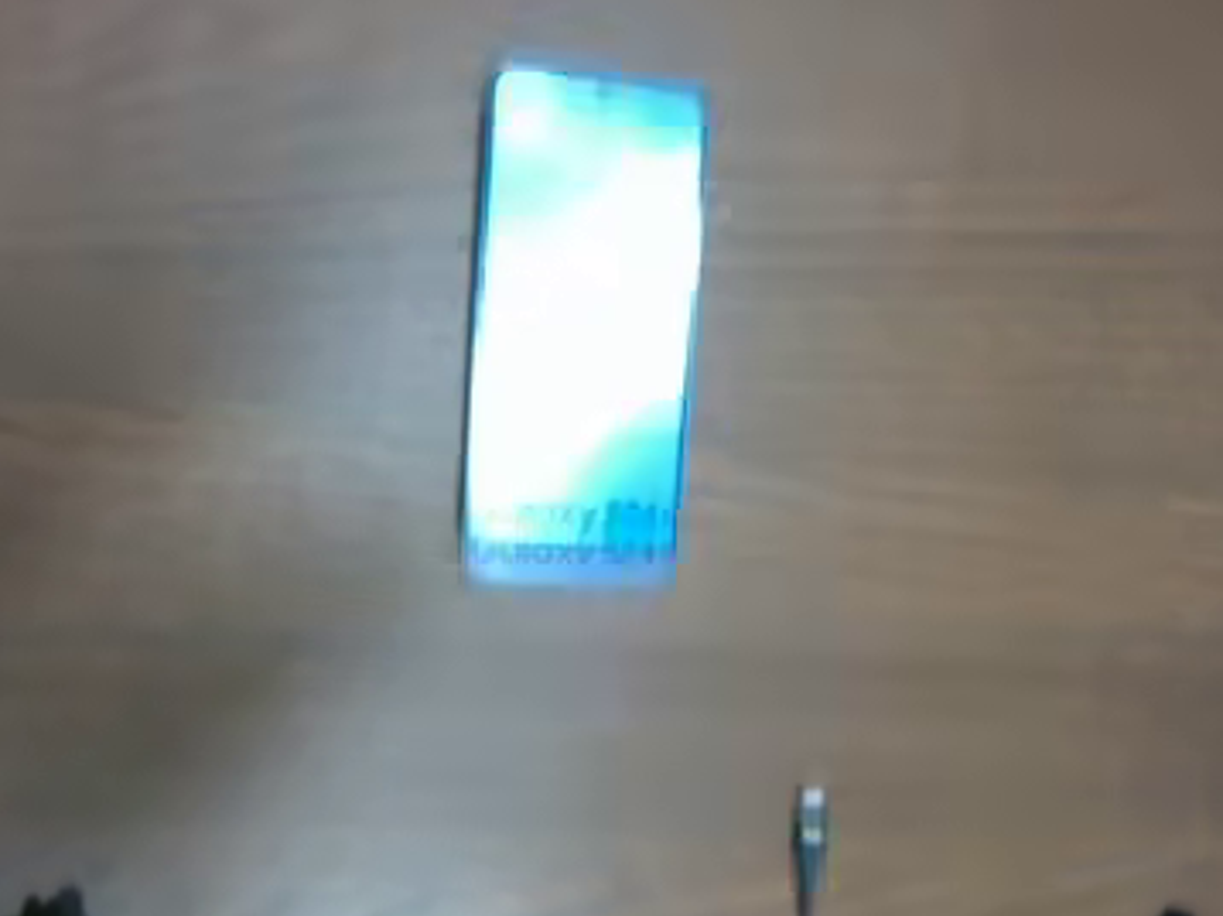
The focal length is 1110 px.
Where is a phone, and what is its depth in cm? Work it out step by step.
Position in the image: (596, 138)
Opposite edges: (565, 585), (601, 77)
Span in pixels = sqrt((601 - 565)**2 + (585 - 77)**2) = 509 px
Physical span ~ 17.1 cm
Distance = focal length * physical span / span in pixels = 1110 * 17.1 / 509 = 37.3 cm
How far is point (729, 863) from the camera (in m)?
0.423
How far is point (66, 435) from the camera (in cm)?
33.9
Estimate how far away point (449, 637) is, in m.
0.380
